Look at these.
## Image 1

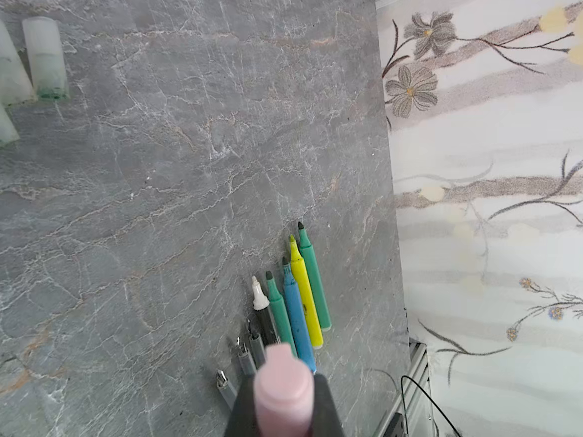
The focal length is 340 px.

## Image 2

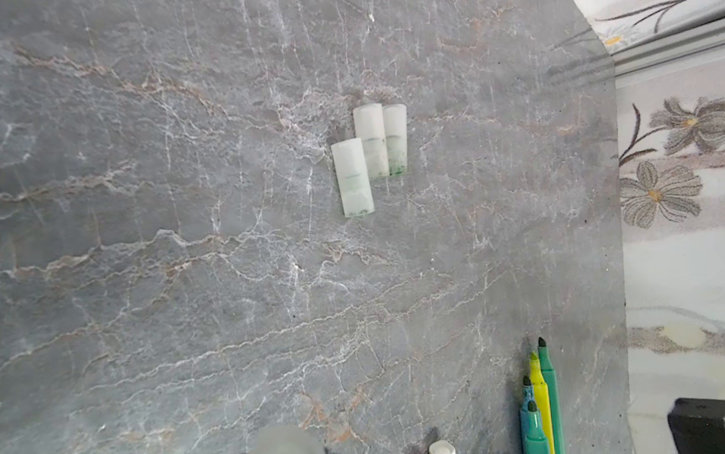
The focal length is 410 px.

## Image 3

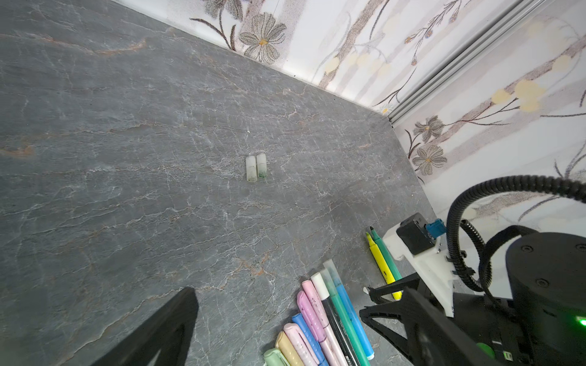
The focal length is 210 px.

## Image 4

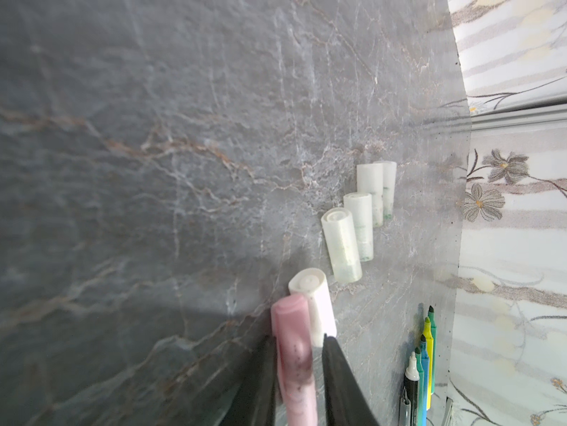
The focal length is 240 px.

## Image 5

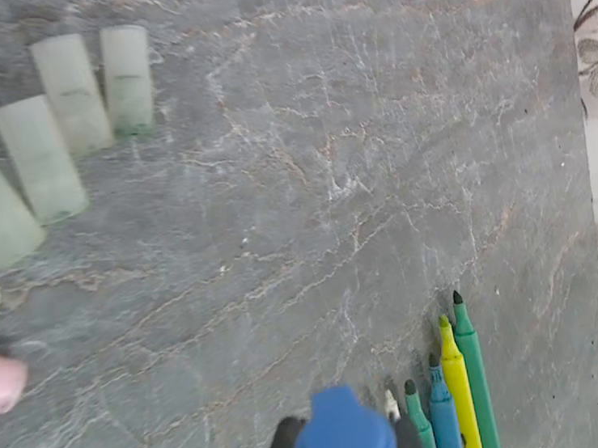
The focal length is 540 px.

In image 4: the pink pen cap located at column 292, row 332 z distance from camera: 9.1 centimeters
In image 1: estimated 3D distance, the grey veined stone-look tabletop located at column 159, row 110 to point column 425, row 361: 74.3 centimeters
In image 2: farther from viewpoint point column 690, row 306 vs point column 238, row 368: point column 690, row 306
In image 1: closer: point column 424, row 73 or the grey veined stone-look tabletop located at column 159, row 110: the grey veined stone-look tabletop located at column 159, row 110
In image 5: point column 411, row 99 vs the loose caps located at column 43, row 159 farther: point column 411, row 99
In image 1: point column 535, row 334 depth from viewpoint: 65.0 centimeters
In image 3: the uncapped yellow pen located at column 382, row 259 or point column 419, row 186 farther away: point column 419, row 186
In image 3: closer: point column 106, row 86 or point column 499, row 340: point column 499, row 340
